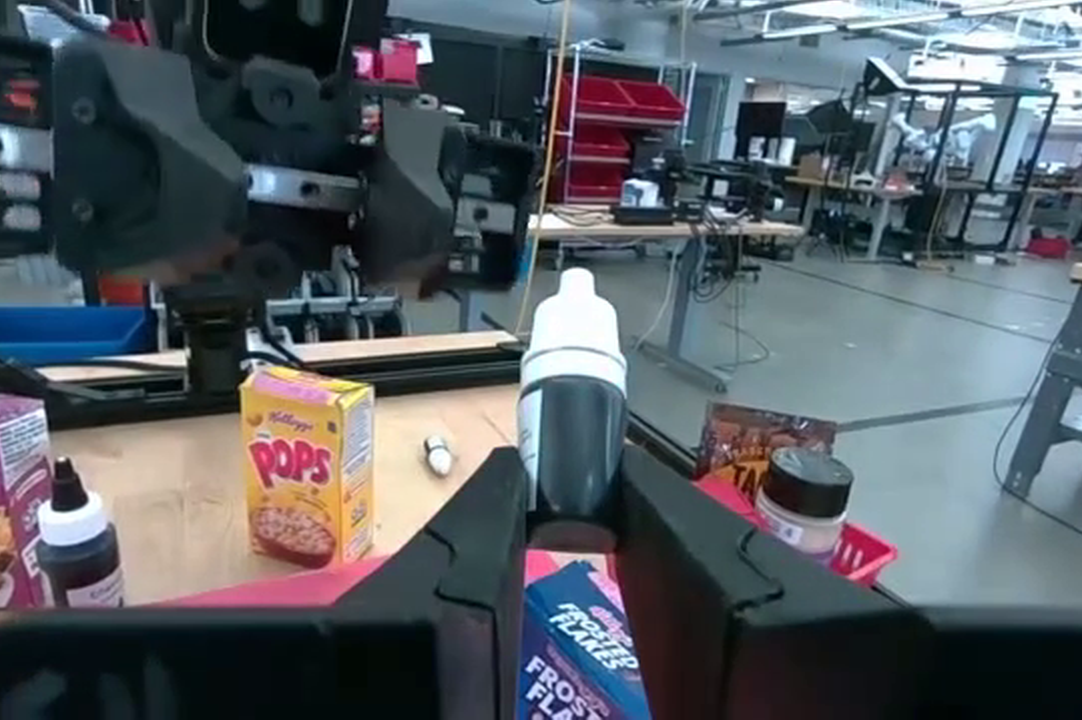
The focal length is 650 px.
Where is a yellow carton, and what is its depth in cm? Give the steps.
Position in the image: (306, 410)
Edges: (245, 467), (372, 467)
Span in pixels = 372 - 245 = 127 px
Actual span: about 8.0 cm
Distance from the camera = focal length * actual span / span in pixels = 650 * 8.0 / 127 = 40.9 cm
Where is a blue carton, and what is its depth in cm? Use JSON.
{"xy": [579, 676], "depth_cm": 20.9}
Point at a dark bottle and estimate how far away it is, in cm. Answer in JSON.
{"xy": [79, 556], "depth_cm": 30.9}
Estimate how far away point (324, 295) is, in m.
2.255
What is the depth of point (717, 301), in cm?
423.7
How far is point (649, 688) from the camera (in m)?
0.083
